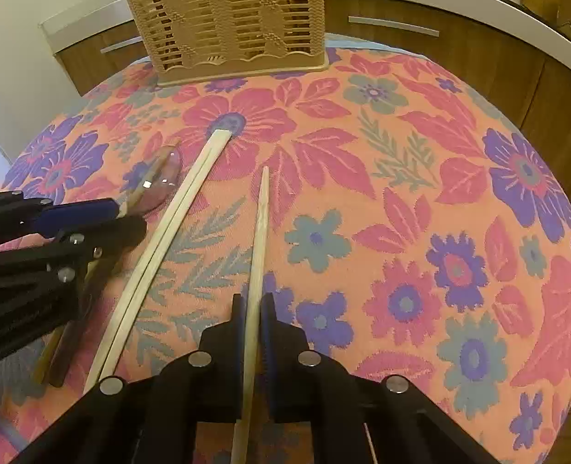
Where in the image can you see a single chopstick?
(262, 223)

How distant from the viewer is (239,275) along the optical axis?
0.139m

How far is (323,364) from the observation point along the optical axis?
0.075 metres

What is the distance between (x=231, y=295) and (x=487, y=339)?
0.136 m

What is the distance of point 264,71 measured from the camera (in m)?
0.247

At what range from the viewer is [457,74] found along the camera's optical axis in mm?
362

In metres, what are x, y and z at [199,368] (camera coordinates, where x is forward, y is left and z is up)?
(0.071, 0.024, -0.039)

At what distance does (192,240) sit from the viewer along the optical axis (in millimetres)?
151

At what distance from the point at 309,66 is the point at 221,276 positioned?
0.736 ft

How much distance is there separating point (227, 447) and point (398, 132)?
0.729ft

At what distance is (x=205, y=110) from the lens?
8.69 inches

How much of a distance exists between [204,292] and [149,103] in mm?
216

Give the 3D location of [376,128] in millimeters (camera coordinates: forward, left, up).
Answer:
(195, -69, 77)

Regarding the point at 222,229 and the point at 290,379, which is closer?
the point at 290,379

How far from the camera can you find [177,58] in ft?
0.767

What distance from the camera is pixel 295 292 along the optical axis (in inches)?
5.24

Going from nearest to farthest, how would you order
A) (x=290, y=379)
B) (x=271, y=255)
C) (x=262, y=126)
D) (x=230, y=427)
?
(x=290, y=379), (x=230, y=427), (x=271, y=255), (x=262, y=126)

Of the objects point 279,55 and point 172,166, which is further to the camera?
point 279,55
